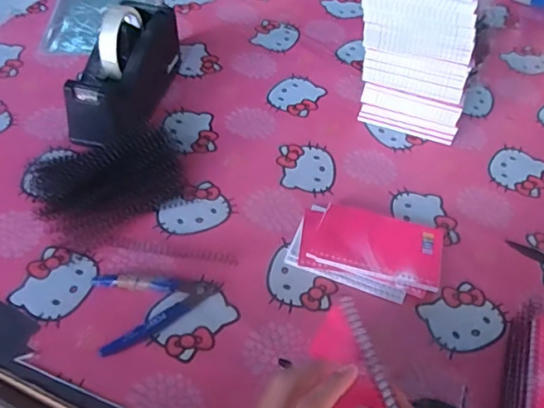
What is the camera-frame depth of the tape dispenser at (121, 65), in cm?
65.5
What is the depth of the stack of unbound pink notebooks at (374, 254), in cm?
57.1
